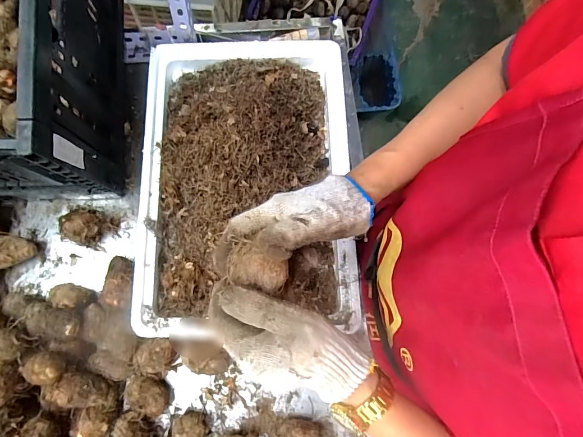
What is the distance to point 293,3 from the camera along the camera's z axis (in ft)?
3.911

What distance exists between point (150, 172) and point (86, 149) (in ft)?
0.312

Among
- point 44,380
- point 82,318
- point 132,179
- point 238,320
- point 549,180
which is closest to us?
point 549,180

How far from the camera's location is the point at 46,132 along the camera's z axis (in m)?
0.319

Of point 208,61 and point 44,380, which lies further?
point 208,61

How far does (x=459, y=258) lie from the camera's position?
243 millimetres

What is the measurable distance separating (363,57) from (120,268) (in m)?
1.224

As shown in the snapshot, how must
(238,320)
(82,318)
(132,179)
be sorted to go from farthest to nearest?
(132,179) → (82,318) → (238,320)

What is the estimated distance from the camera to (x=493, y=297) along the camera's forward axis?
22.4 centimetres

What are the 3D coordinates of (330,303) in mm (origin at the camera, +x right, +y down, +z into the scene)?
(49, 113, 462)

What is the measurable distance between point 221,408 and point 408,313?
300 millimetres

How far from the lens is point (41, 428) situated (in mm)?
359

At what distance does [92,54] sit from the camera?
460 mm

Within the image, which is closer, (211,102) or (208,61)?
(211,102)

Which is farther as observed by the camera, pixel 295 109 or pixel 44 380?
pixel 295 109

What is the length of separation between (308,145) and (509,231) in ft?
1.145

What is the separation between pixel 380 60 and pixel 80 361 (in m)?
1.362

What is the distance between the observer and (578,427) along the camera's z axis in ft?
0.611

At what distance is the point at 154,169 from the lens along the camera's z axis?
1.595 ft

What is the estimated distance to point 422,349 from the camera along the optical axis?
290mm

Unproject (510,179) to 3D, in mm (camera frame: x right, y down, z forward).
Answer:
(137, -24, 234)

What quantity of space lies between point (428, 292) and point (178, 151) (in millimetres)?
363

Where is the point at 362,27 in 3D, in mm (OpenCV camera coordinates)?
(226, -627, 1187)
